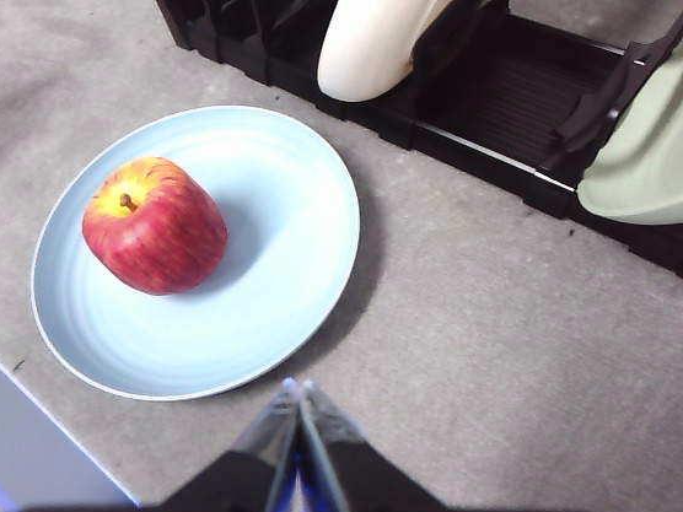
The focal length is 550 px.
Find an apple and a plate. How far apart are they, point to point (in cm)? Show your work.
Apple: at (156, 226), depth ~ 28.0 cm
Plate: at (267, 271), depth ~ 32.7 cm
Difference across the image ~ 5.7 cm
Depth difference = 32.7 - 28.0 = 4.7 cm
Straight-line distance = sqrt(difference across the image**2 + depth difference**2) = sqrt(5.7**2 + 4.7**2) = 7.4 cm
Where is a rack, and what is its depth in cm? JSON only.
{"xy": [487, 111], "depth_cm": 34.7}
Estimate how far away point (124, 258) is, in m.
0.28
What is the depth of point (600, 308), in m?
0.28
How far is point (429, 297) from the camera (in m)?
0.30
